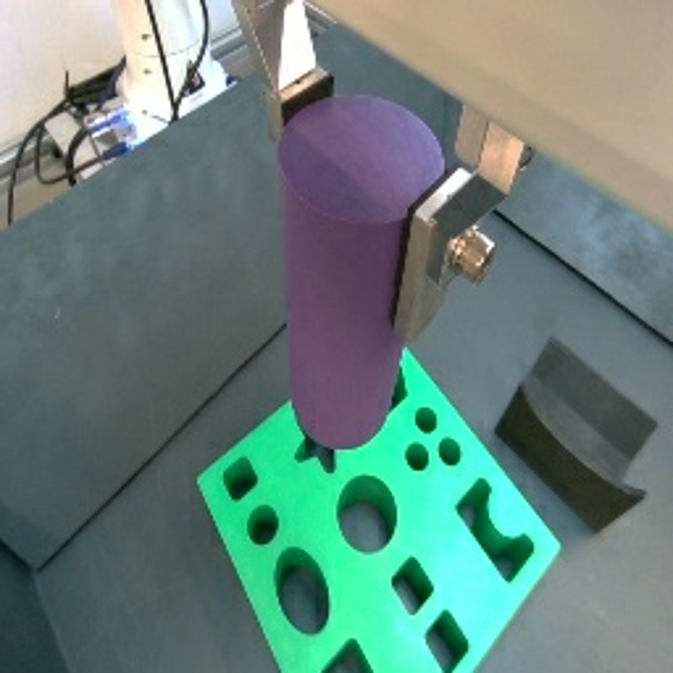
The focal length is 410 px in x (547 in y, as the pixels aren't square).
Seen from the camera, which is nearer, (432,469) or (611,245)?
(432,469)

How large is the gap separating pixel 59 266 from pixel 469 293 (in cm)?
46.7

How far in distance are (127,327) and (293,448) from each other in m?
0.19

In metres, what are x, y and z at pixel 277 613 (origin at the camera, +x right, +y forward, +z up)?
(-0.041, 0.328, -0.165)

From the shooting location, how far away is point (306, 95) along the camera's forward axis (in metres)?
0.13

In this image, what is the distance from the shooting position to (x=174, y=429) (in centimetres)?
44.6

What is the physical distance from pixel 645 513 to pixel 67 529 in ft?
1.90

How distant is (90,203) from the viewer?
1.255 ft

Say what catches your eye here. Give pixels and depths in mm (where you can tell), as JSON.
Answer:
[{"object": "tall matte purple cylinder", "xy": [353, 277], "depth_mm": 119}, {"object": "green block", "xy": [377, 540]}]

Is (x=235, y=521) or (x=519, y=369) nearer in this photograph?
(x=235, y=521)

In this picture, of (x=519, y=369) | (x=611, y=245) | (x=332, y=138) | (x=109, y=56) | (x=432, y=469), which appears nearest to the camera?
(x=332, y=138)

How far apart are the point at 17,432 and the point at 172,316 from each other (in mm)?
156

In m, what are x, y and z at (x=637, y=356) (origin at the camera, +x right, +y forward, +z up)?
(0.382, 0.504, -0.016)

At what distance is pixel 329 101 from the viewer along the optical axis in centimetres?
13.3

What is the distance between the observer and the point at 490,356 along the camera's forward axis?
50.2 centimetres

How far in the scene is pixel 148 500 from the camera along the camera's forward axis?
420 millimetres

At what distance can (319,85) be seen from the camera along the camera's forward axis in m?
0.14

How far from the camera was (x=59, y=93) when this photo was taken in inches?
26.86
